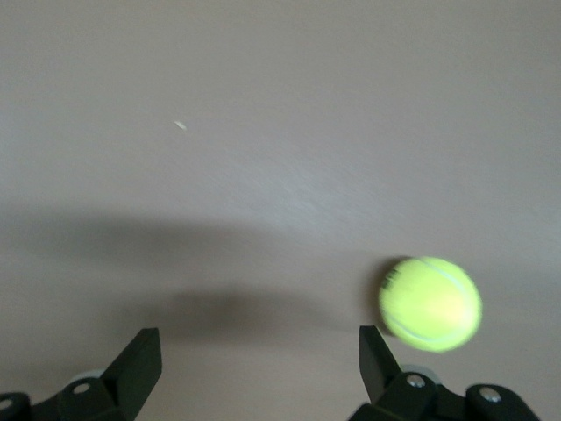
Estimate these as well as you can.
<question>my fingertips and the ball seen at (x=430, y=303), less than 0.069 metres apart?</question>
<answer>No.</answer>
